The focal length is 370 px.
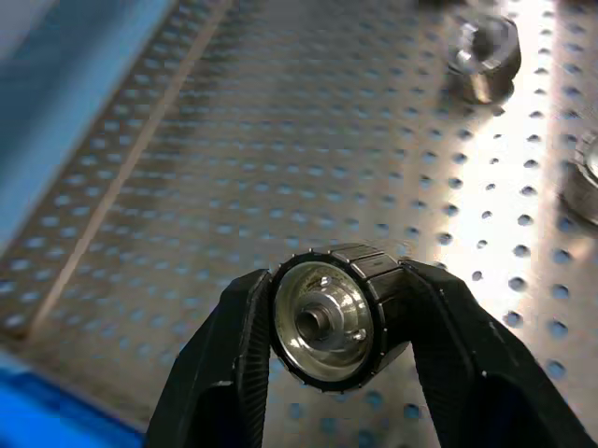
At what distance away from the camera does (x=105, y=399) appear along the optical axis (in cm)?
19.5

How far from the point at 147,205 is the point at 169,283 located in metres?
0.063

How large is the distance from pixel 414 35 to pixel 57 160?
11.14 inches

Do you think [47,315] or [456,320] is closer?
[456,320]

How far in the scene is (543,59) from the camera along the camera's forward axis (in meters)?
0.199

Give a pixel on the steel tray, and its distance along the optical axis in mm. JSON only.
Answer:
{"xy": [281, 140], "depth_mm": 235}

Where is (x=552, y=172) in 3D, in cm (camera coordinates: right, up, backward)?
(11.9, 2.6, -17.4)

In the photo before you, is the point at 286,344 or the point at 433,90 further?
the point at 433,90

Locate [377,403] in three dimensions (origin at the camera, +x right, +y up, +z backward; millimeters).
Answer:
(31, -74, -152)

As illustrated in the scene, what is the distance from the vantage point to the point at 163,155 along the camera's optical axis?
26.2 centimetres

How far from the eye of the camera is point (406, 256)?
0.179 meters

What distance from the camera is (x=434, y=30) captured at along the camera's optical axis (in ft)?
0.766

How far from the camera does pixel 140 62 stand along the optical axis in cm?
30.9

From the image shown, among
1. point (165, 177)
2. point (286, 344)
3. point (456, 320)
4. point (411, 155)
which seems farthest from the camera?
point (165, 177)

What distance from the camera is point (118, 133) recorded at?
284 millimetres

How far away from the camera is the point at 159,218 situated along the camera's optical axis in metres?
0.240

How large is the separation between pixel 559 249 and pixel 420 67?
0.132m

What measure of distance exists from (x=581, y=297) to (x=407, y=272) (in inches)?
4.05
